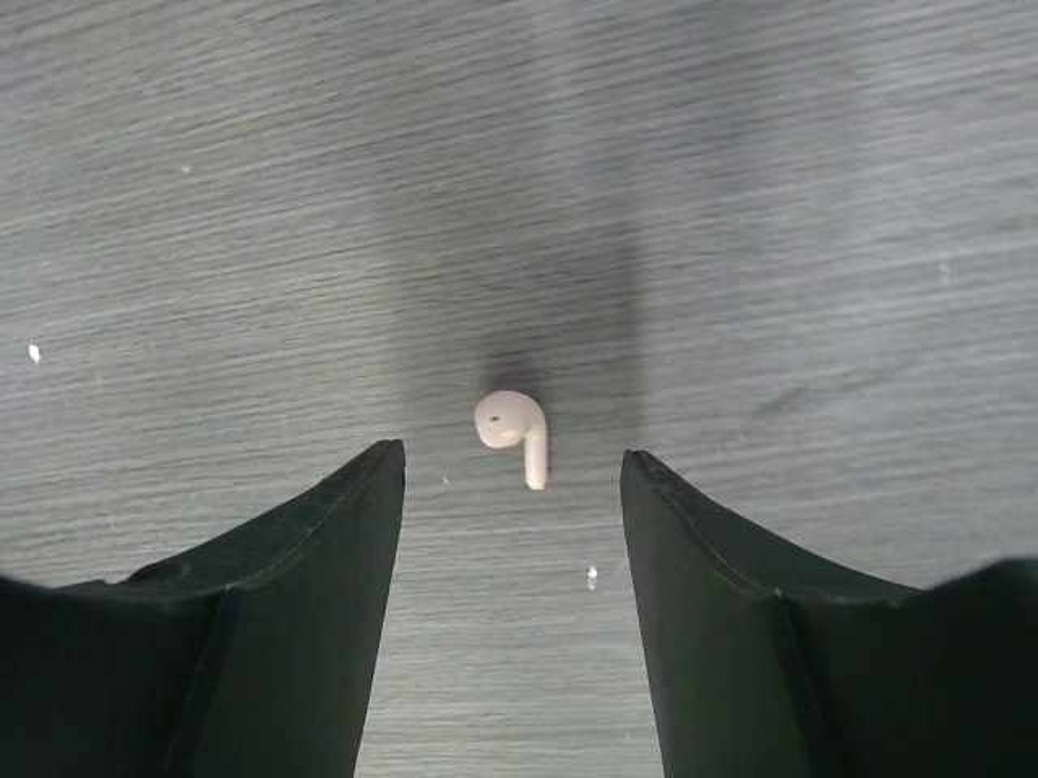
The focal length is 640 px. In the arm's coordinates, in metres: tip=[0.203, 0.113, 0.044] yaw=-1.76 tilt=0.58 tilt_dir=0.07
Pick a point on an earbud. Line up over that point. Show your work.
Earbud: at (510, 417)
Where the gripper would land: (525, 428)
Gap right in the image ≈ -0.005 m
Gap up in the image ≈ 0.003 m
Image right, in the arm's axes = (cos(yaw), sin(yaw)) = (cos(-1.76), sin(-1.76)) = (-0.188, -0.982)
Image up, in the arm's axes = (-sin(yaw), cos(yaw)) = (0.982, -0.188)
Move = gap right × image right + gap up × image up = -0.005 × (-0.188, -0.982) + 0.003 × (0.982, -0.188) = (0.004, 0.004) m
Goal = tip + move = (0.203, 0.113) + (0.004, 0.004) = (0.207, 0.117) m
Length of the move = √(0.004² + 0.004²) = 0.006 m
Lined up already (within 0.02 m)? 0.006 < 0.02, so yes
